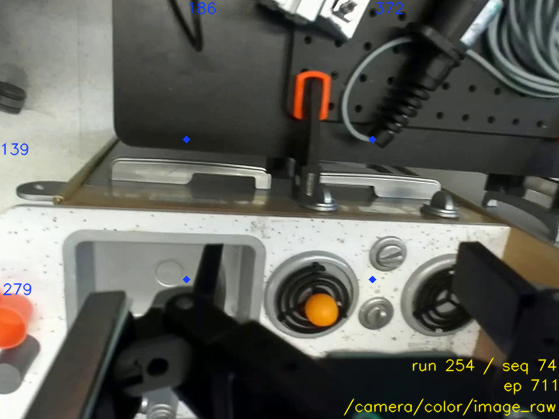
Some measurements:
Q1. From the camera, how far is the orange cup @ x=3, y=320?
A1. approximately 49.0 cm

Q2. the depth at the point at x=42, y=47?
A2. approximately 93.3 cm

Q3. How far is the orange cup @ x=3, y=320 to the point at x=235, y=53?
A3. approximately 41.0 cm

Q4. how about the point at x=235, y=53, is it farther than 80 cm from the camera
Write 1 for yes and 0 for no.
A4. 0

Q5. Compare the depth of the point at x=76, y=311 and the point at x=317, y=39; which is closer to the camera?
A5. the point at x=317, y=39

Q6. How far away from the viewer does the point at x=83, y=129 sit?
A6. approximately 99.9 cm

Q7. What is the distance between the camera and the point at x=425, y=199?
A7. approximately 69.4 cm

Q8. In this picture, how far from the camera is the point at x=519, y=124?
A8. approximately 39.1 cm

